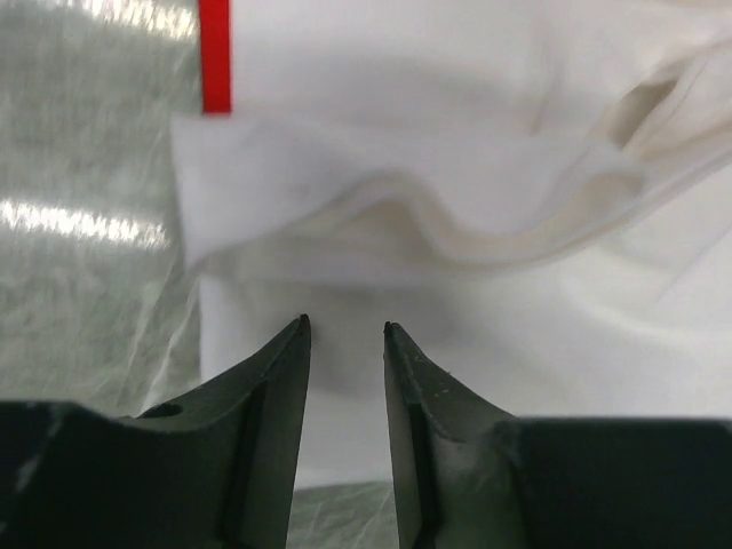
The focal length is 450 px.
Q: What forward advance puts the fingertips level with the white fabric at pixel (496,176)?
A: Approximately 45 mm.
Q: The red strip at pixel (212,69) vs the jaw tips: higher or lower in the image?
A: In the image, the red strip at pixel (212,69) appears higher than the jaw tips.
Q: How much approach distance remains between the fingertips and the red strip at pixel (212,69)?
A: Approximately 48 mm.
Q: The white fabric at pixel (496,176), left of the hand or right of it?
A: For the white fabric at pixel (496,176), it's right.
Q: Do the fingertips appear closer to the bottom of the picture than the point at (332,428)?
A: No.
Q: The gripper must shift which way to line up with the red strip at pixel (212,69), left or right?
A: Left, no doubt.
